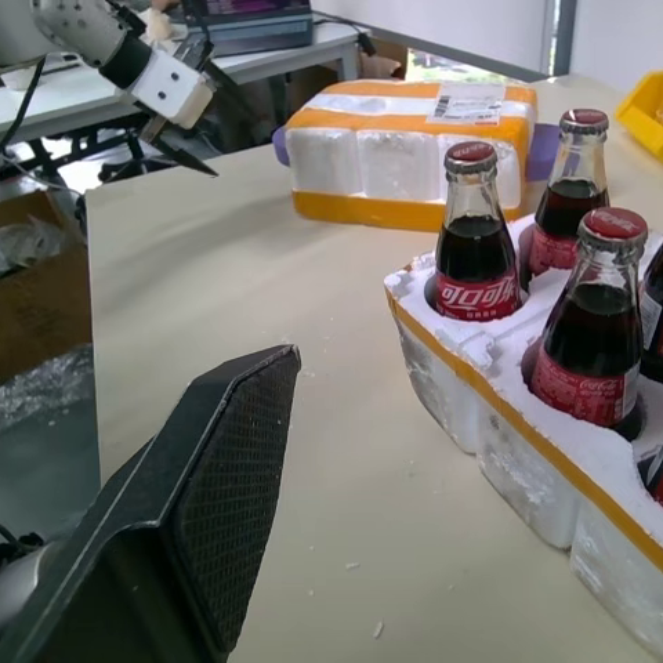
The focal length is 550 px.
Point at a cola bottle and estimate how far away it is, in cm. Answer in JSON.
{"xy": [575, 192], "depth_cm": 33.4}
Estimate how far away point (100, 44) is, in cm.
41.0
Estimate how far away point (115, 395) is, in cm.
42.6
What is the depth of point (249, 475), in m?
0.076
